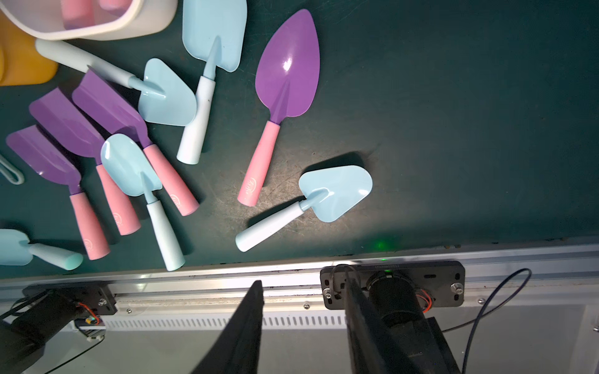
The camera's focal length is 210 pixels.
(1) If this photo were rotated a full 360 degrees, would the pink handle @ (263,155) end up to the left or right of the flat-nosed blue shovel @ (128,166)?
Solution: Right
(2) To start with the leftmost of the two items in the image, which should the arm pick up, the pink handle or the flat-nosed blue shovel @ (128,166)?
Solution: The flat-nosed blue shovel
